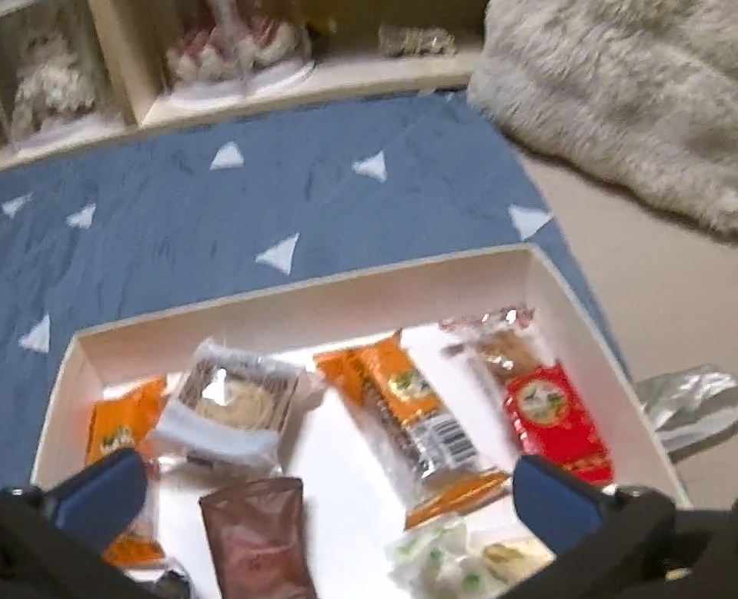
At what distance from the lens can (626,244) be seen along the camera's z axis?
1.450ft

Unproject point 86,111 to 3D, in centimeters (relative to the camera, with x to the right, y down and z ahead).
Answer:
(-35.6, -24.4, 63.9)

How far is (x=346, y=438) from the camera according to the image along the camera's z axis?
1.053 feet

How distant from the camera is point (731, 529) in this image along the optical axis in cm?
7.1

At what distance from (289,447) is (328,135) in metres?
0.35

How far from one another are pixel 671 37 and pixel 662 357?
261mm

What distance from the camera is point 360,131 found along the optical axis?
55.9 centimetres

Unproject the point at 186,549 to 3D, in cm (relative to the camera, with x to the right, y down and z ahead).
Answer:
(-9.6, 13.3, 27.3)

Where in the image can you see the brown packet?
(258, 545)

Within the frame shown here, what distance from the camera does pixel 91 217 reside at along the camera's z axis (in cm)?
50.4

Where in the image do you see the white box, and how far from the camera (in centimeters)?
[308,288], 35.5 centimeters

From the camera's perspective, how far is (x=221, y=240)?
1.518ft

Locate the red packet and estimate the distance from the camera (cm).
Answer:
(559,425), 28.2 cm

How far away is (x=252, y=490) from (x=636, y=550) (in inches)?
9.24

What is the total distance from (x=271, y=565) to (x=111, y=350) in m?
0.19

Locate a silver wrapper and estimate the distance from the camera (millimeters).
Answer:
(692, 404), 308 millimeters

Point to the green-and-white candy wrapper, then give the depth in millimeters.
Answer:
(435,560), 239 millimeters

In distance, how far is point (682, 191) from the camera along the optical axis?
1.420 feet

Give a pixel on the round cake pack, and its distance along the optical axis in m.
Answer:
(231,410), 0.304 m

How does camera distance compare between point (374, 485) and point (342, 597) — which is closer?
point (342, 597)

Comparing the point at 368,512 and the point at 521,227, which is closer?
the point at 368,512

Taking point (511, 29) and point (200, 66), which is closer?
point (511, 29)

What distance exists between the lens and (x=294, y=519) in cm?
26.2
